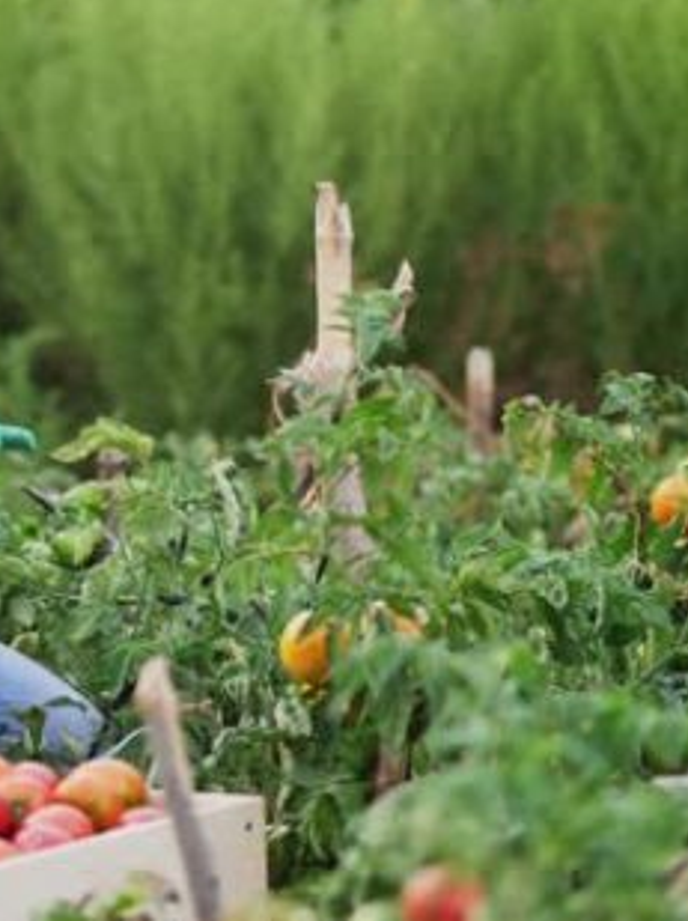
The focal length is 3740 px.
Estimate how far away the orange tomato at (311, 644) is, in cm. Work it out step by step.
Endpoints: (321, 618), (293, 681)
Real size ≈ 7.0 cm
Size in pixels = √((321 - 293)² + (681 - 618)²) = 69 px
Depth = focal length × real size / size in pixels = 3740 × 7.0 / 69 = 379.4 cm
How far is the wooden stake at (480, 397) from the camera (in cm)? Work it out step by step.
Endpoints: (480, 346), (480, 449)
Real size ≈ 15.0 cm
Size in pixels = 449 - 346 = 103 px
Depth = focal length × real size / size in pixels = 3740 × 15.0 / 103 = 544.7 cm
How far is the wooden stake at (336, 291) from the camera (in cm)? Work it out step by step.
Endpoints: (335, 185), (334, 376)
Real size ≈ 21.4 cm
Size in pixels = √((335 - 334)² + (376 - 185)²) = 191 px
Depth = focal length × real size / size in pixels = 3740 × 21.4 / 191 = 419.0 cm
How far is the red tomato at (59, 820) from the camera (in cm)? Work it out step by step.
Endpoints: (26, 815), (95, 831)
Real size ≈ 6.3 cm
Size in pixels = √((95 - 26)² + (831 - 815)²) = 71 px
Depth = focal length × real size / size in pixels = 3740 × 6.3 / 71 = 331.9 cm
